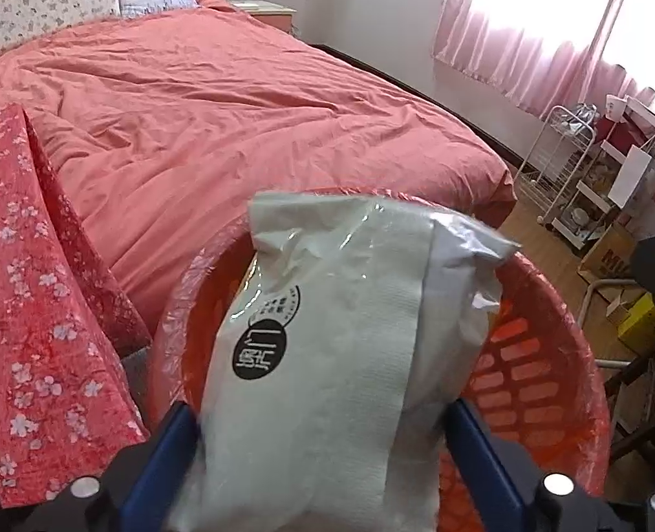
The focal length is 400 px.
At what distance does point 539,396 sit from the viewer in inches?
9.63

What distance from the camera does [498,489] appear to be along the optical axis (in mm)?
69

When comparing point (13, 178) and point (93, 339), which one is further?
point (13, 178)

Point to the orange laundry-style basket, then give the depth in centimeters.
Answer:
[539, 377], 24.8 centimeters

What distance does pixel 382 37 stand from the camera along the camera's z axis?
2370 mm

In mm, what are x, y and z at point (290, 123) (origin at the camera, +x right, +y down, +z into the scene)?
(-81, -319, 846)

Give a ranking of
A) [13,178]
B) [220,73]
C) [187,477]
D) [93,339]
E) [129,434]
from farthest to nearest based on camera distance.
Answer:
[220,73], [13,178], [93,339], [129,434], [187,477]

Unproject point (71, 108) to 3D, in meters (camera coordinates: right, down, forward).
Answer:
(-0.618, -0.404, 0.773)

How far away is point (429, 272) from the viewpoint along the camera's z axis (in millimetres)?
102

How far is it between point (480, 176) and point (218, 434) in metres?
0.975

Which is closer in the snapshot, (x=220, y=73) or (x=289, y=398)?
(x=289, y=398)

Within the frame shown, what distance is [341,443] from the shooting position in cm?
8.3

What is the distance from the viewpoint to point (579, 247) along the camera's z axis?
1.568 metres

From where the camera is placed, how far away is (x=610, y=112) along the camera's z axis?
1.237 metres

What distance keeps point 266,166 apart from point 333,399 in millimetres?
640

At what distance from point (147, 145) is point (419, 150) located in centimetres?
57.6

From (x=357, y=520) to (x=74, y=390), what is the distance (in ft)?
0.417

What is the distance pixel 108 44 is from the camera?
1.155 meters
